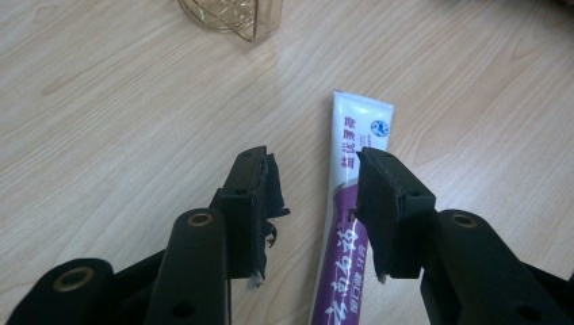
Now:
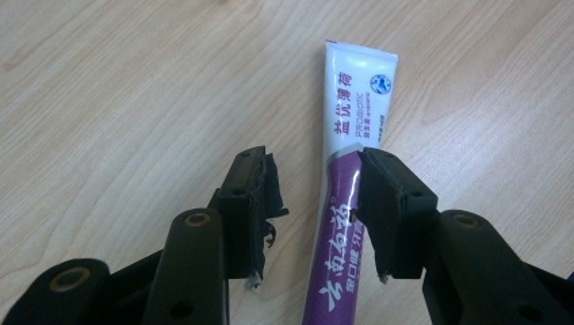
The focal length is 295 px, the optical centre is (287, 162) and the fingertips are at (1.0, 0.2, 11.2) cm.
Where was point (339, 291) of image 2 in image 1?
[344, 312]
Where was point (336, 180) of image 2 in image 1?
[342, 208]
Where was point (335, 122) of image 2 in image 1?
[341, 157]
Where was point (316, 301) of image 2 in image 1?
[322, 321]
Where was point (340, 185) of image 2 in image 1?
[346, 212]
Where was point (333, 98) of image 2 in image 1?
[340, 137]
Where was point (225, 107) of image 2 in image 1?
[241, 140]
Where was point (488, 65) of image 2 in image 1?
[467, 119]
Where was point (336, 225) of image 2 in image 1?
[342, 248]
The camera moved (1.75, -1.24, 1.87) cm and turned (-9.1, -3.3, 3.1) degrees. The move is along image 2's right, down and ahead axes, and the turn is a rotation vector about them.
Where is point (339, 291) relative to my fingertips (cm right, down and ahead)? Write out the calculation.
Same point in image 1: (344, 312)
Lens distortion: small
Without the rotation = (344, 312) rotated by (9.1, 3.3, -3.1) degrees = (364, 255)
Disparity in y = 255 − 291 = -36 px
Pixels from centre = 255 − 162 = 93 px
Depth = (focal length × move down − pixels from centre × move ahead) ÷ disparity = (295 × (-1.24) − 93 × 1.87) ÷ (-36) = (-365.8 − 173.91) ÷ (-36) = -539.71 ÷ (-36) = 15.0 cm
Right of the camera = (x − centre x) × depth ÷ focal length = (339 − 287) × 15.0 ÷ 295 = 2.6 cm
Down from the camera = (y − centre y) × depth ÷ focal length = (291 − 162) × 15.0 ÷ 295 = 6.6 cm
From the fingertips = (right, down, depth) − fingertips = (2.6, 6.6, 15.0) − (1.0, 0.2, 11.2) = (1.6, 6.4, 3.8) cm
Between the fingers? no
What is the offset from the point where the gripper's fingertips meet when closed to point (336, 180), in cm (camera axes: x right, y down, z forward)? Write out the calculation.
Same point in image 1: (342, 208)
Lens distortion: small
Without the rotation = (342, 208) rotated by (9.1, 3.3, -3.1) degrees = (360, 158)
Disparity in x = 360 − 336 = 24 px
Pixels from centre = 360 − 287 = 73 px
Depth = (focal length × move right − pixels from centre × move ahead) ÷ disparity = (295 × 1.75 − 73 × 1.87) ÷ 24 = (516.25 − 136.51) ÷ 24 = 379.74 ÷ 24 = 15.8 cm
Right of the camera = (x − centre x) × depth ÷ focal length = (336 − 287) × 15.8 ÷ 295 = 2.6 cm
Down from the camera = (y − centre y) × depth ÷ focal length = (180 − 162) × 15.8 ÷ 295 = 1.0 cm
From the fingertips = (right, down, depth) − fingertips = (2.6, 1.0, 15.8) − (1.0, 0.2, 11.2) = (1.6, 0.8, 4.6) cm
Between the fingers? no
